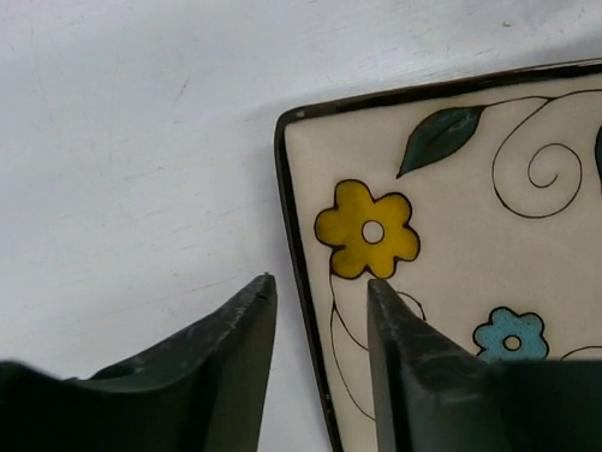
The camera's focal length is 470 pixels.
To line the gripper up with the cream floral plate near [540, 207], it needs to move 3.6 in to the right.
The distance between the camera and the cream floral plate comes out to 8.0 in.
